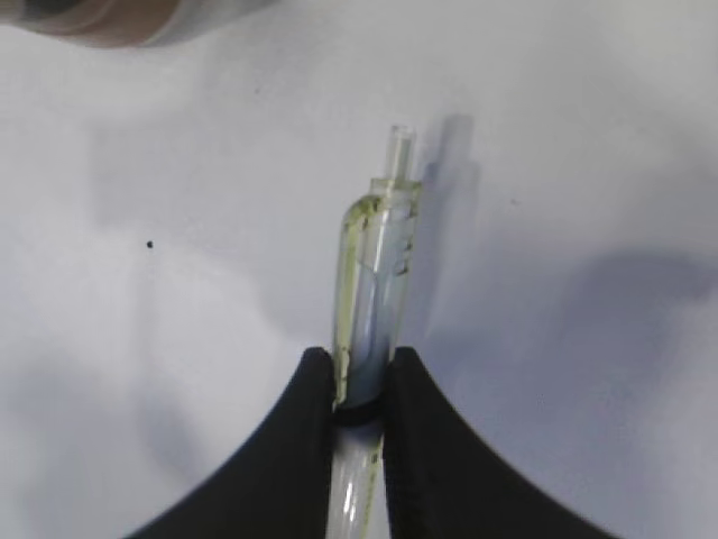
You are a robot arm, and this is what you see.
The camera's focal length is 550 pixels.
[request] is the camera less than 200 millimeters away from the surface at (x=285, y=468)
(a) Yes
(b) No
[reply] a
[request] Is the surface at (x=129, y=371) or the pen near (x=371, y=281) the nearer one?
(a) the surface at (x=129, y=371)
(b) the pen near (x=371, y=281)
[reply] b
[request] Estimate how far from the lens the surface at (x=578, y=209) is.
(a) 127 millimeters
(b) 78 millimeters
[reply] a
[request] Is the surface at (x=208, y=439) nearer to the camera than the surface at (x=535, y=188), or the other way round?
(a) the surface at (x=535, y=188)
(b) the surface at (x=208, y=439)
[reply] a
